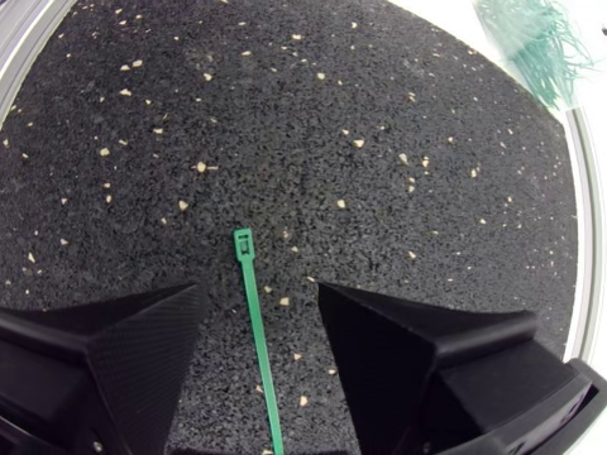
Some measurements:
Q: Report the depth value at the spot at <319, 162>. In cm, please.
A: 15.5 cm.
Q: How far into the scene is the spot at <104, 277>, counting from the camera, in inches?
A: It's 4.7 in away.
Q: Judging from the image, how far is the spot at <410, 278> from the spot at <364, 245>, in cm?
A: Somewhere around 3.7 cm.
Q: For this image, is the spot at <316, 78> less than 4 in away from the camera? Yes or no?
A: no
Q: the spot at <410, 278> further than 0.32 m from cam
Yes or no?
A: no
